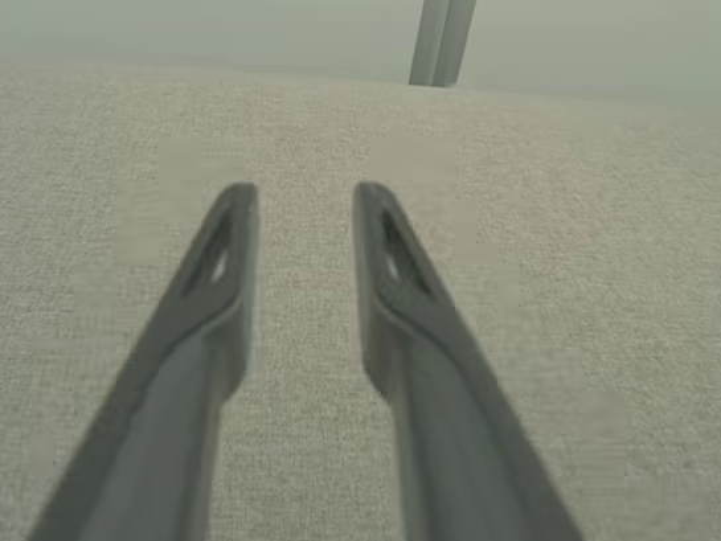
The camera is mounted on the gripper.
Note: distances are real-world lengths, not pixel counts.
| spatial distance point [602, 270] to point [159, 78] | 12.7 inches |
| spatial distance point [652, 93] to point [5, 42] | 33.4 inches |
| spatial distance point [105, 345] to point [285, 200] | 4.9 inches |
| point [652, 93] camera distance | 34.8 inches |
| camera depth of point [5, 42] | 28.8 inches |
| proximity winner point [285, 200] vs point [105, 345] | Point [105, 345] |
